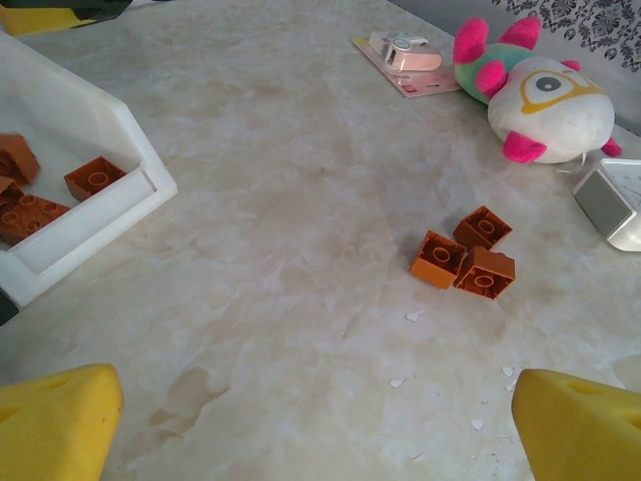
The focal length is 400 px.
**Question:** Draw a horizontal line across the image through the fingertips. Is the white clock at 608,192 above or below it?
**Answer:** Above

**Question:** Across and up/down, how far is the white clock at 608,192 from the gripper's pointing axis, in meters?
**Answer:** Right 0.267 m; down 0.043 m

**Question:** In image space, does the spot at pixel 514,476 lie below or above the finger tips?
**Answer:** Below

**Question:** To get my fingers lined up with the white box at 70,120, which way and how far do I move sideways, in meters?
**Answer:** Left 0.179 m

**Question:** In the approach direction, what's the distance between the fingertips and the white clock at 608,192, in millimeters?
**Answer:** About 274 mm

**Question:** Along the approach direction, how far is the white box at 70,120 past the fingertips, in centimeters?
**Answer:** About 22.3 cm

